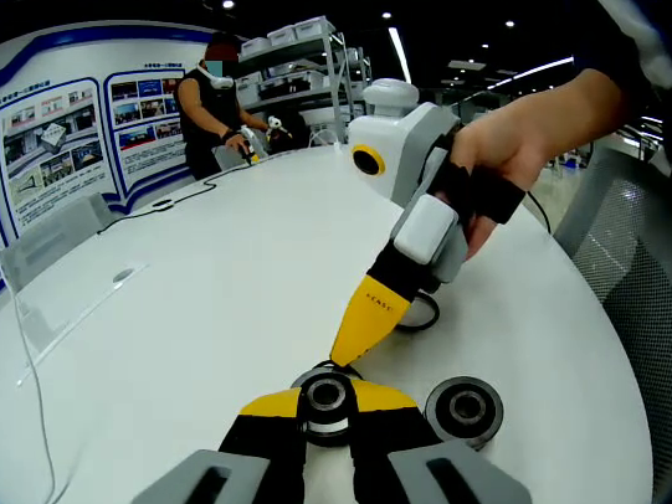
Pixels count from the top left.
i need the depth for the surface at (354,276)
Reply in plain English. Measured from the camera, the surface at (354,276) is 24.5 centimetres away.
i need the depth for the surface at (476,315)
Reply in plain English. Measured from the camera, the surface at (476,315) is 17.8 centimetres away.
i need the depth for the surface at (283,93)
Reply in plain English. Measured from the camera, the surface at (283,93) is 213.3 centimetres away.
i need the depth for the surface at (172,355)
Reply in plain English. Measured from the camera, the surface at (172,355) is 16.9 centimetres away.
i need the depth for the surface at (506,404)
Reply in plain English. Measured from the camera, the surface at (506,404) is 10.9 centimetres away.
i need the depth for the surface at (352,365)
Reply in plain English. Measured from the camera, the surface at (352,365) is 15.5 centimetres away.
